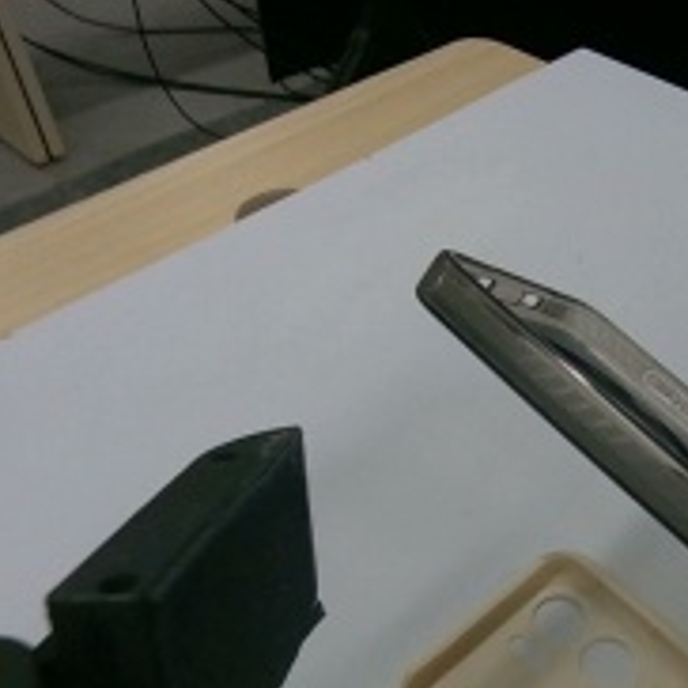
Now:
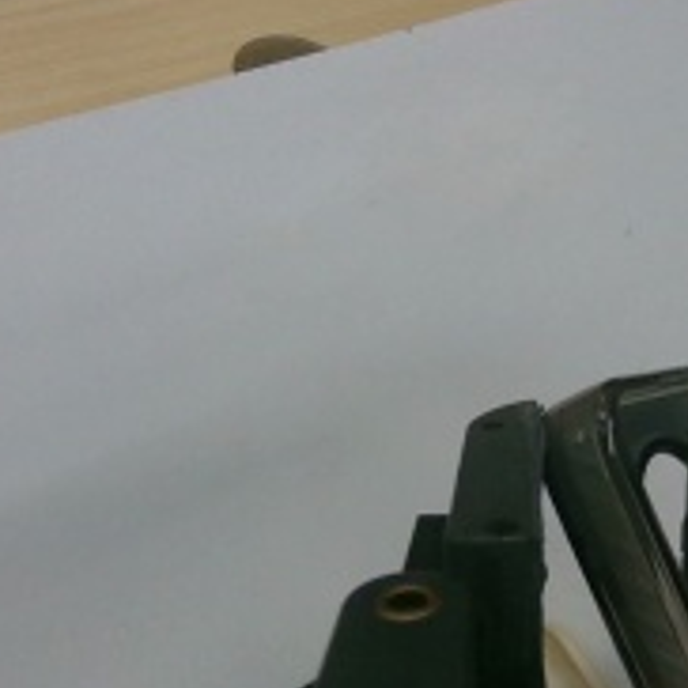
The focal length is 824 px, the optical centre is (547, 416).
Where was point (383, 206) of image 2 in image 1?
[371, 287]
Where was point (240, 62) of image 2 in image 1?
[239, 215]
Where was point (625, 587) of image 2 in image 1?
[539, 382]
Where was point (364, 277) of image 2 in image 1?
[367, 341]
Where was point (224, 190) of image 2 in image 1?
[243, 304]
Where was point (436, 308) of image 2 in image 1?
[429, 350]
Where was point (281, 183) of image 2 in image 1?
[287, 289]
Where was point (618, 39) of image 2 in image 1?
[539, 122]
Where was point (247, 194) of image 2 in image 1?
[262, 303]
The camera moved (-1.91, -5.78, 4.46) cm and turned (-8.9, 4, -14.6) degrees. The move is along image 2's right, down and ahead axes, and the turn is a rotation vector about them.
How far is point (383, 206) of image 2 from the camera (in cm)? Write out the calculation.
Match in image 1: (371, 287)
Lens distortion: small
Without the rotation = (371, 287) rotated by (8.9, -4, 14.6) degrees = (359, 99)
Disparity in y = 99 - 206 = -107 px
Pixels from centre = 99 - 416 = -317 px
Depth = (focal length · move down - pixels from centre · move ahead) / disparity = (824 · (-5.78) - (-317) · 4.46) / (-107) = (-4762.72 - (-1413.82)) / (-107) = -3348.9 / (-107) = 31.3 cm
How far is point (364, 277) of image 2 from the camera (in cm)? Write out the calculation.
Match in image 1: (367, 341)
Lens distortion: small
Without the rotation = (367, 341) rotated by (8.9, -4, 14.6) degrees = (342, 155)
Disparity in y = 155 - 277 = -122 px
Pixels from centre = 155 - 416 = -261 px
Depth = (focal length · move down - pixels from centre · move ahead) / disparity = (824 · (-5.78) - (-261) · 4.46) / (-122) = (-4762.72 - (-1164.06)) / (-122) = -3598.66 / (-122) = 29.5 cm
